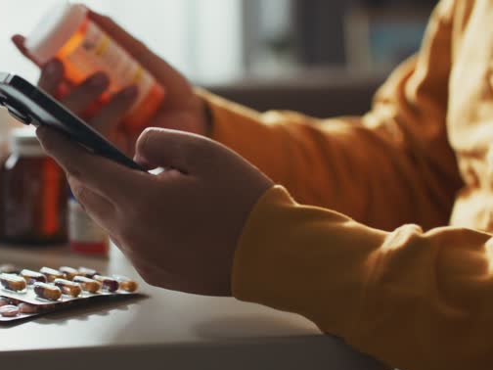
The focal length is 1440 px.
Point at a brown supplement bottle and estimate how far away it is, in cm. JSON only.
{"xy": [32, 194], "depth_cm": 110.4}
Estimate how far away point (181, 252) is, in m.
0.84
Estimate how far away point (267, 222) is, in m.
0.83
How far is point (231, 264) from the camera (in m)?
0.84
